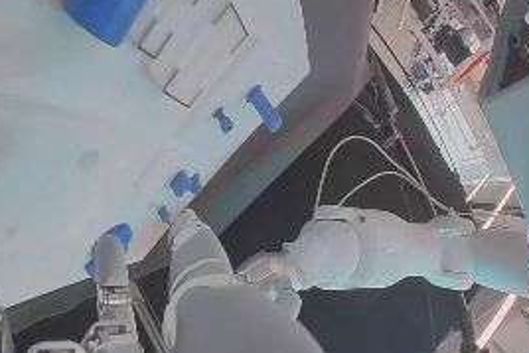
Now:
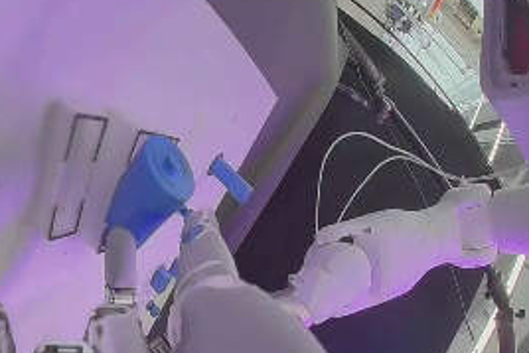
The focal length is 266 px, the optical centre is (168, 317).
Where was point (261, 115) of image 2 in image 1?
[297, 75]
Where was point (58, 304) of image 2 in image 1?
[104, 135]
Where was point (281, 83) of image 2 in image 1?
[315, 58]
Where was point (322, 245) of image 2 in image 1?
[319, 220]
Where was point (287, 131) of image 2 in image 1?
[307, 112]
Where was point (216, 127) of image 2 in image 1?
[264, 58]
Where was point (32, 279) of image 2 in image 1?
[102, 84]
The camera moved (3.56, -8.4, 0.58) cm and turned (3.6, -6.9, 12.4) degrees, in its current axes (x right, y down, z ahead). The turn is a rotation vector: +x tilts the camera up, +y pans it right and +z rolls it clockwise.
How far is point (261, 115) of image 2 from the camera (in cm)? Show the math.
Same point in image 1: (297, 75)
Lens distortion: too large to triangulate
Estimated depth: about 26.9 cm
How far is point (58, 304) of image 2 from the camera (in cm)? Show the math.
Same point in image 1: (104, 135)
Lens distortion: too large to triangulate
Estimated depth: about 19.5 cm
